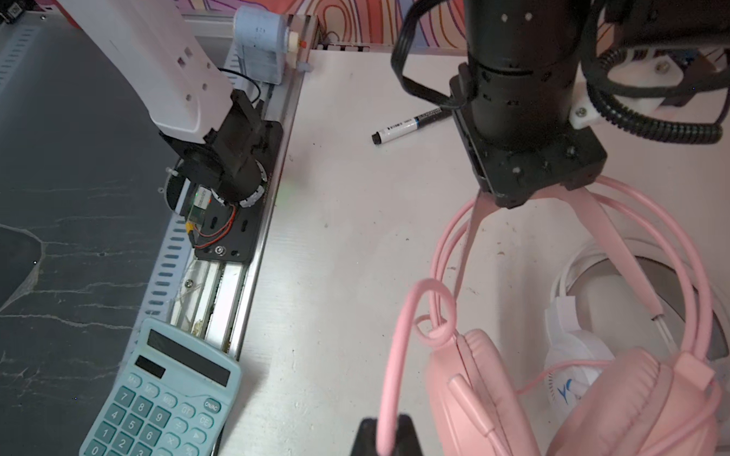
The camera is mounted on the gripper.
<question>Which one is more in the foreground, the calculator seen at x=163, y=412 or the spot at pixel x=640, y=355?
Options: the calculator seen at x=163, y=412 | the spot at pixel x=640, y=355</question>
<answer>the spot at pixel x=640, y=355</answer>
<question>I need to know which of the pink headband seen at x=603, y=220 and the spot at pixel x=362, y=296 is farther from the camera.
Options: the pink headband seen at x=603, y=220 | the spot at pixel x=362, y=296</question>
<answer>the spot at pixel x=362, y=296</answer>
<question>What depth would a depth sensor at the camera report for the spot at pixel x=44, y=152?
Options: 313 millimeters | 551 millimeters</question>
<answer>551 millimeters</answer>
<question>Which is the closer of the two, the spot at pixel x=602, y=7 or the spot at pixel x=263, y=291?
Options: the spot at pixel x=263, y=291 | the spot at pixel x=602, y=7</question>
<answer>the spot at pixel x=602, y=7</answer>
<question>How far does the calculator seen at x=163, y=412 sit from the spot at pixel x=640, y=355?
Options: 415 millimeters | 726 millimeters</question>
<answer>415 millimeters</answer>
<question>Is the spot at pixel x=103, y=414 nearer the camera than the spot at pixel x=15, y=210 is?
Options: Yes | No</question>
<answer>Yes</answer>
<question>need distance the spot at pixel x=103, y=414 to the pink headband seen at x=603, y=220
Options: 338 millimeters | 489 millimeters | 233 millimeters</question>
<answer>489 millimeters</answer>
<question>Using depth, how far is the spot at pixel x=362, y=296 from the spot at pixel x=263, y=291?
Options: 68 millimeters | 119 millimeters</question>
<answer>119 millimeters</answer>
